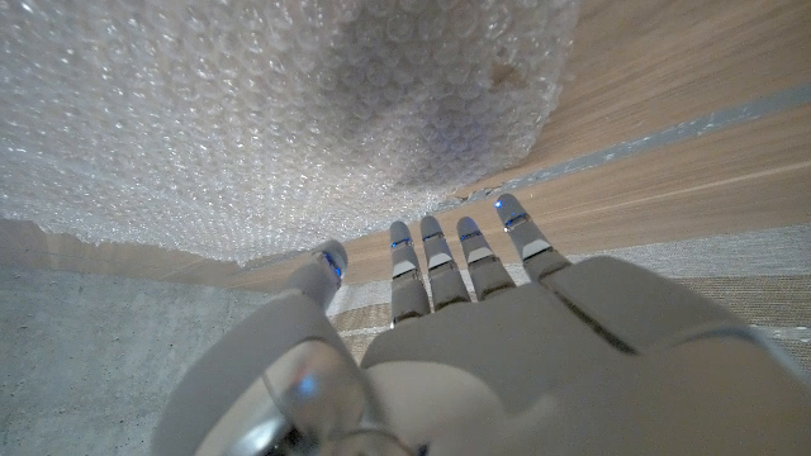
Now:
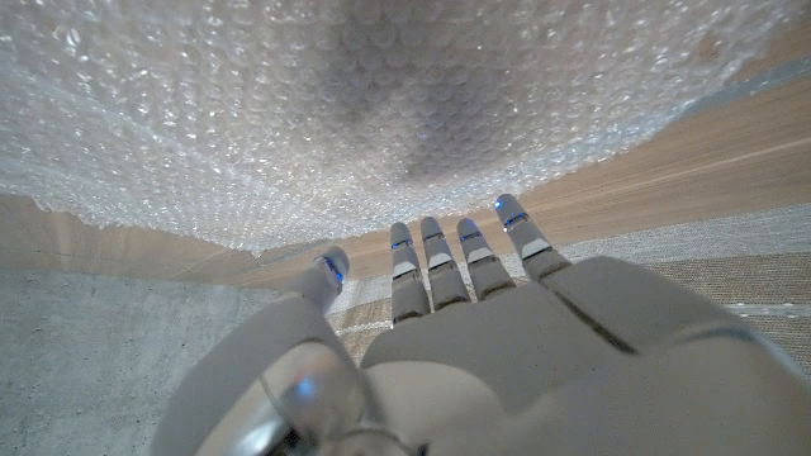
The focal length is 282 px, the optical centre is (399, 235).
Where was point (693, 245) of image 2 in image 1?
[666, 264]
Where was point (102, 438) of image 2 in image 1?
[84, 439]
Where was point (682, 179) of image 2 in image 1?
[648, 204]
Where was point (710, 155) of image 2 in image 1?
[671, 184]
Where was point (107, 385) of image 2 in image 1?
[91, 385]
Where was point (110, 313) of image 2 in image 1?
[98, 312]
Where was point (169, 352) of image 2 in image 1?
[156, 353]
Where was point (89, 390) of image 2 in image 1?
[73, 389]
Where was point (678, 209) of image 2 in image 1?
[650, 230]
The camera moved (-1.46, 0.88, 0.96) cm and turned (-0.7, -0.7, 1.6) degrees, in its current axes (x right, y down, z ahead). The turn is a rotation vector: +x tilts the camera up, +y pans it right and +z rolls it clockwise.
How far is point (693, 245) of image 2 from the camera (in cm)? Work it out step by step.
Match in image 1: (666, 264)
Lens distortion: small
Without the rotation = (666, 264) rotated by (0.7, 0.7, -1.6) degrees = (673, 253)
Disparity in x = 673 - 693 = -20 px
Pixels from centre = 673 - 399 = 274 px
Depth = (focal length * move right - pixels from centre * move ahead) / disparity = (282 * (-1.46) - 274 * 0.96) / (-20) = (-411.72 - 263.04) / (-20) = -674.76 / (-20) = 33.7 cm
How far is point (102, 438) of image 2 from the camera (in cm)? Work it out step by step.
Match in image 1: (84, 439)
Lens distortion: small, but non-square pixels can throw off triangulation
Depth by eye ~ 67.3 cm
